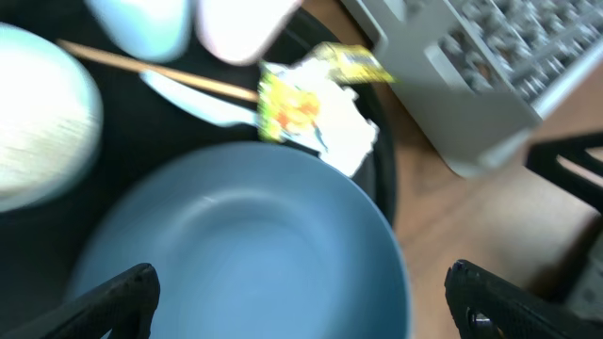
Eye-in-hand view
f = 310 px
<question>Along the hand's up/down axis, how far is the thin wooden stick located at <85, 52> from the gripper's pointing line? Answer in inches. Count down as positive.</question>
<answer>-2.0</answer>
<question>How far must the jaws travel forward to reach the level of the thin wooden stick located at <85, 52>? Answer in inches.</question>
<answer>7.3</answer>
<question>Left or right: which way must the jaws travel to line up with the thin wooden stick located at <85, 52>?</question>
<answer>left</answer>
